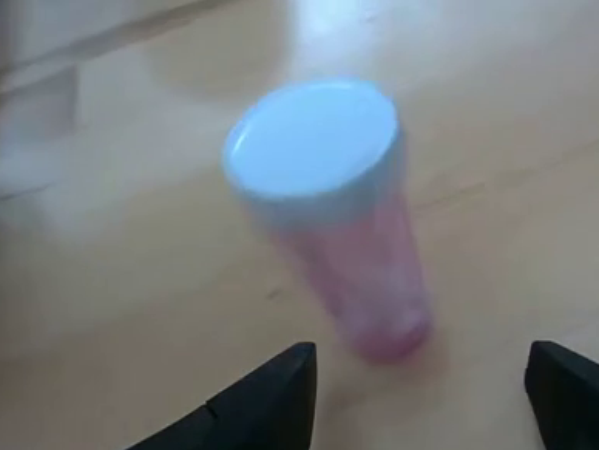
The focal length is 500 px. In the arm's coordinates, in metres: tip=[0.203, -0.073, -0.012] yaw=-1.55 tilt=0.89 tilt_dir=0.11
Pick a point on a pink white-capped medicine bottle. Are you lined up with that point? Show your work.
Pink white-capped medicine bottle: at (334, 206)
Where the gripper would land if lowered vertically: (417, 379)
Offset right in the image: about -0.009 m
Offset up in the image: about 0.004 m
Image right, in the arm's axes = (cos(yaw), sin(yaw)) = (cos(-1.55), sin(-1.55)) = (0.021, -1.000)
Image up, in the arm's axes = (-sin(yaw), cos(yaw)) = (1.000, 0.021)
Move = offset right * image right + offset up * image up = -0.009 * (0.021, -1.000) + 0.004 * (1.000, 0.021) = (0.004, 0.009) m
Target = tip + move = (0.203, -0.073) + (0.004, 0.009) = (0.207, -0.064) m
Length of the move = sqrt(0.004^2 + 0.009^2) = 0.010 m
Lined up (within 0.02 m)? 0.010 < 0.02, so yes
